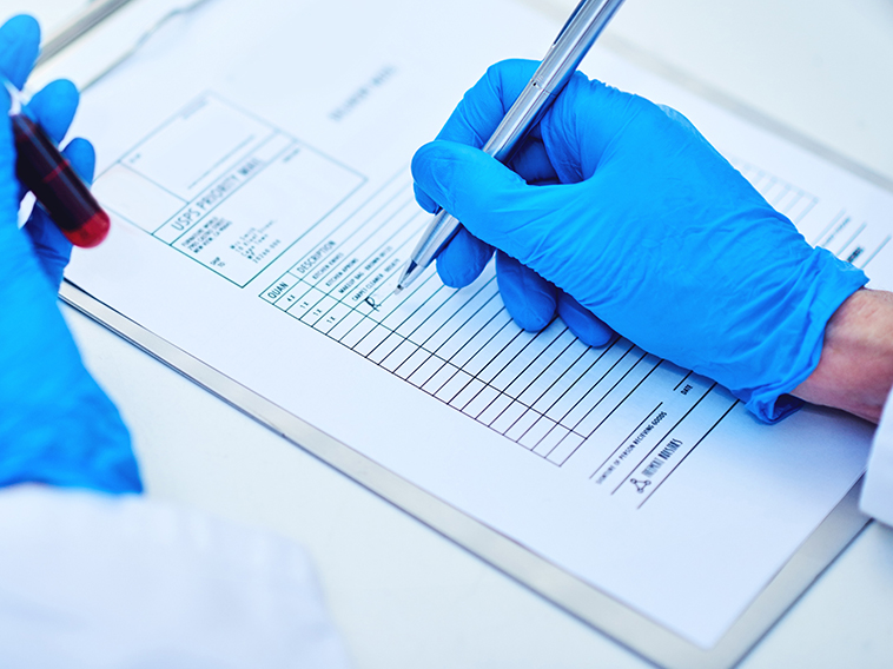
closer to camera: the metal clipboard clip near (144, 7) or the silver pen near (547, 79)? Comparing the metal clipboard clip near (144, 7) and the silver pen near (547, 79), the smaller distance from the camera belongs to the silver pen.
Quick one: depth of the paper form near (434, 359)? The paper form near (434, 359) is at a depth of 453 mm.
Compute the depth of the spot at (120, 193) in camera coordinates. From the lens, the spot at (120, 193) is about 491 mm away.
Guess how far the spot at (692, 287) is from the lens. Seen from the camera, the spot at (692, 287) lies at a depth of 439 mm.
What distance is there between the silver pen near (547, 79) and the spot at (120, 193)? The distance of the silver pen near (547, 79) from the spot at (120, 193) is about 144 mm.
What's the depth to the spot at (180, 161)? The camera is separated from the spot at (180, 161) by 503 mm.
